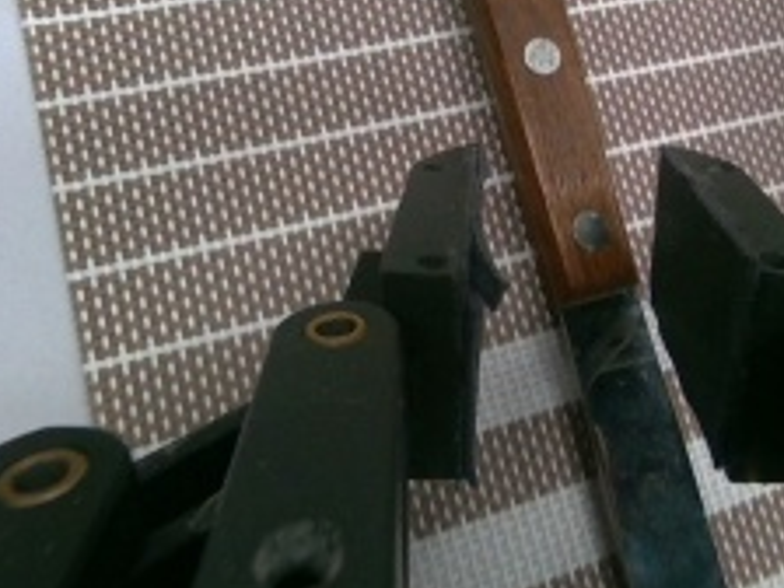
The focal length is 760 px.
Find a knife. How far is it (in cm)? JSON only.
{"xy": [656, 505], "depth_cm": 10.9}
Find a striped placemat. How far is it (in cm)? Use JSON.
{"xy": [253, 64], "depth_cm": 11.8}
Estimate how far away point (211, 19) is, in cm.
11.8
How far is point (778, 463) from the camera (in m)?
0.08
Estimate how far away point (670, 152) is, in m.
0.10
